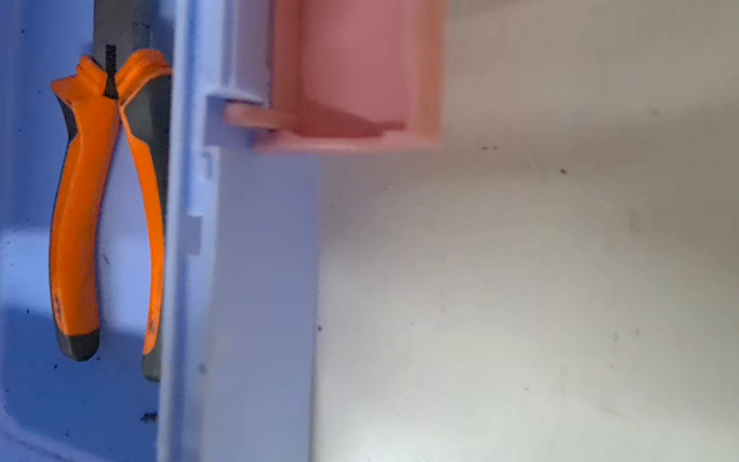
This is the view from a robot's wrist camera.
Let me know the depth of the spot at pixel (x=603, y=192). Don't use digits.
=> six inches
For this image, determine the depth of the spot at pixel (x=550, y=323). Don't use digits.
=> six inches
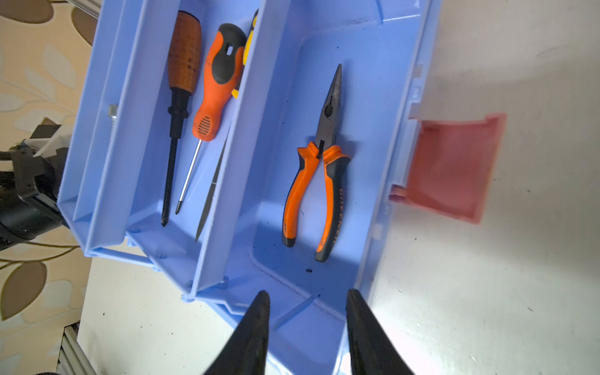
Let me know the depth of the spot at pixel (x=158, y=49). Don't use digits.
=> seven inches
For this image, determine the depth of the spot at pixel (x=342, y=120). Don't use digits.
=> seven inches
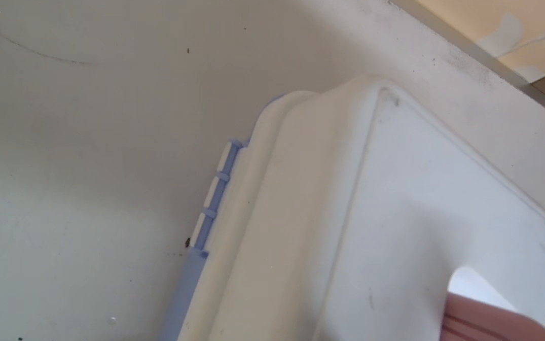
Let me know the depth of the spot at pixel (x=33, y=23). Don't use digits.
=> seven inches
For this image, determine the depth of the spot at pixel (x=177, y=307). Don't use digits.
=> seven inches
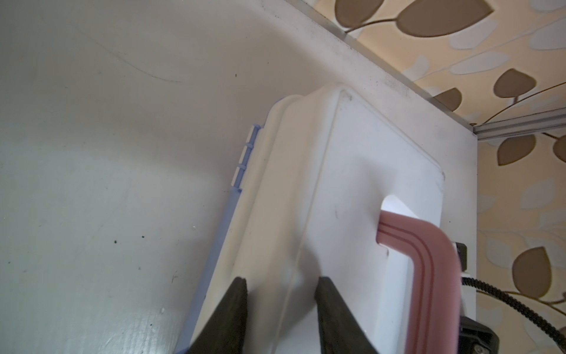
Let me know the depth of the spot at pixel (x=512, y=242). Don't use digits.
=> nineteen inches
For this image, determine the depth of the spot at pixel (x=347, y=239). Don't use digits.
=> four inches
